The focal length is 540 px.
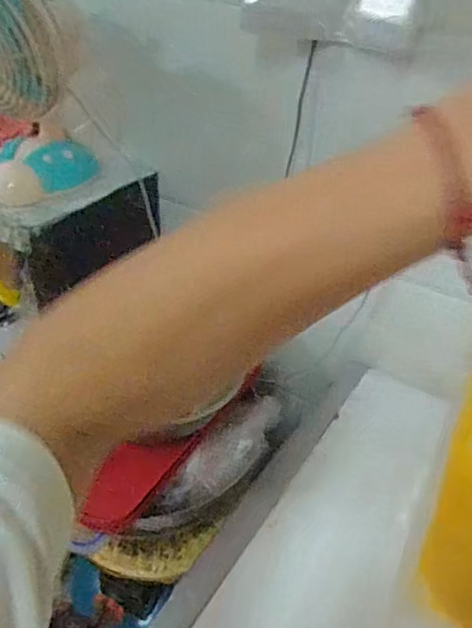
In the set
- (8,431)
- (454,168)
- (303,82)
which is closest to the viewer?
(454,168)

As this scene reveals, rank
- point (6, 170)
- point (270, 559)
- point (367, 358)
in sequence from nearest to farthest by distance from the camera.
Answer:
point (270, 559)
point (6, 170)
point (367, 358)

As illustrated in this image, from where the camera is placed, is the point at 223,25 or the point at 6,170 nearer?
the point at 6,170

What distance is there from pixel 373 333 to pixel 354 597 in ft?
1.302

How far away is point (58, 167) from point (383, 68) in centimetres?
44.9

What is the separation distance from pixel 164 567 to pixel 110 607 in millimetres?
98

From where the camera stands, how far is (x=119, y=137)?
893mm

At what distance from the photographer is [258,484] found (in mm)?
651

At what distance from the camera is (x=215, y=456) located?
71.4cm

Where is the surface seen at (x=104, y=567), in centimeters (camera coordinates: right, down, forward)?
(-18.5, 35.6, 75.7)

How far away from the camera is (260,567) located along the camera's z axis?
55.5 centimetres

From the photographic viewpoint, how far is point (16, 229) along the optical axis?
0.717m

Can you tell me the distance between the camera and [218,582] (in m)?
0.540

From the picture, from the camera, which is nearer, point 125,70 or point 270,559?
point 270,559

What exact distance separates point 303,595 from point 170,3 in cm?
82.0

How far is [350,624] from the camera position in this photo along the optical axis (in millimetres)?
515

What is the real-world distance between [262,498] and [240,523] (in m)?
0.044

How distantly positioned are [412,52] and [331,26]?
0.097 meters

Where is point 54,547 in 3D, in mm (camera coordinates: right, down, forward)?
(-64, 82, 189)

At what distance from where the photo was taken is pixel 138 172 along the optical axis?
87.2 cm

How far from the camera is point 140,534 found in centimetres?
76.1

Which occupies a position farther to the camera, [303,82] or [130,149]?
[130,149]

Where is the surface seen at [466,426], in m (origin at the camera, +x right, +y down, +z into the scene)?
(0.108, 0.053, 0.256)
